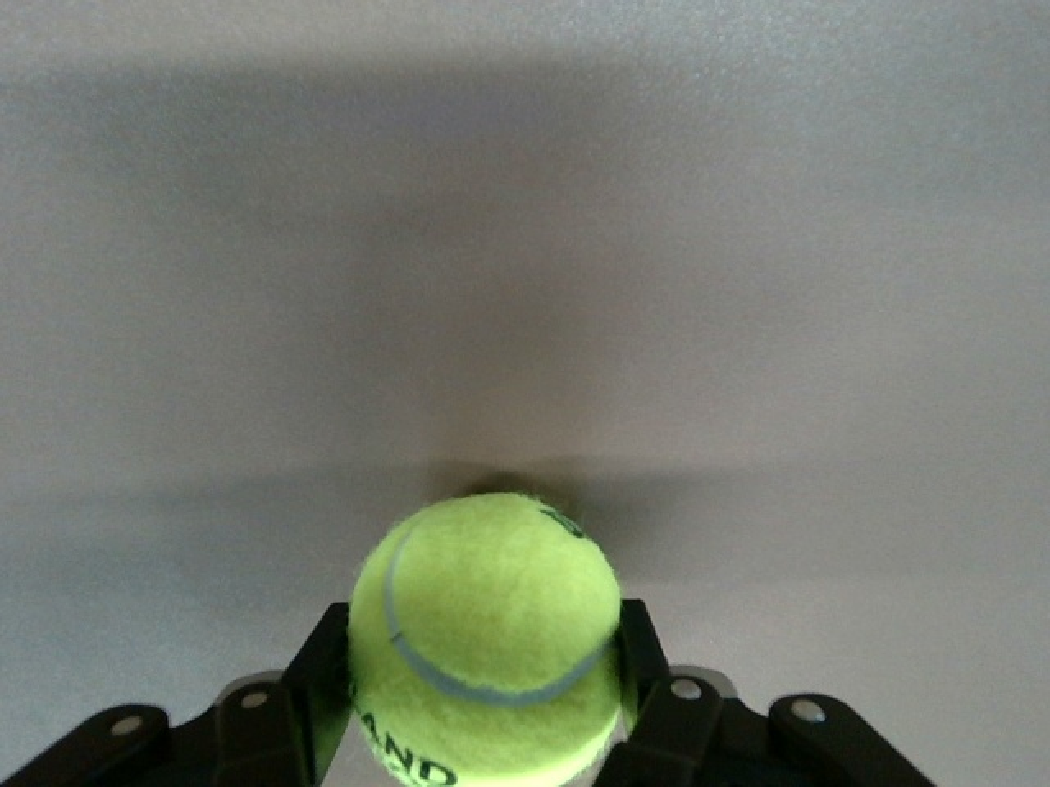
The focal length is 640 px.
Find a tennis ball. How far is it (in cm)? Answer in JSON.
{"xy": [486, 599], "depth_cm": 12.8}
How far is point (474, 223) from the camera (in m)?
0.136
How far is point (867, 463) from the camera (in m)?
0.161
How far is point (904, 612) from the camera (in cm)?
18.5
